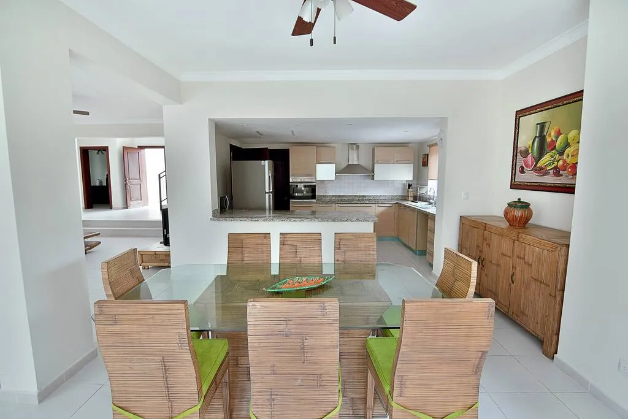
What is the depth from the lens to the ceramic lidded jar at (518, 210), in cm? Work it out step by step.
Edges: (503, 212), (533, 212)
True size across the line of sight ≈ 28.0 cm
Size in pixels = 533 − 503 = 30 px
Focal length ≈ 300 px
Depth = focal length × true size / size in pixels = 300 × 28.0 / 30 = 280.0 cm
